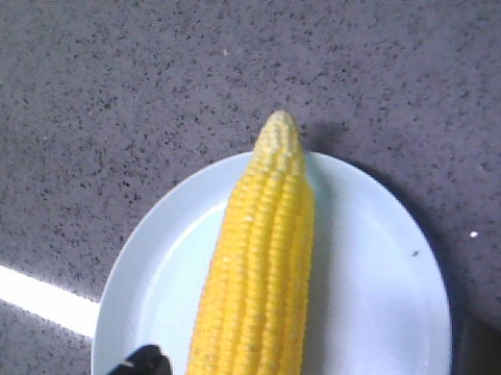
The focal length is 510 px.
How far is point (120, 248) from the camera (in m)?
0.303
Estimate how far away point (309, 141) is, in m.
0.267
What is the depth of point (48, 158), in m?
0.346
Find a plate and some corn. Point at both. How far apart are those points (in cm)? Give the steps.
Plate: at (383, 314), depth: about 22.5 cm
Corn: at (254, 345), depth: about 20.2 cm
Difference across the image: about 5.5 cm
Depth difference = 22.5 - 20.2 = 2.3 cm
Straight-line distance = sqrt(difference across the image^2 + depth difference^2) = sqrt(5.5^2 + 2.3^2) = 6.0 cm
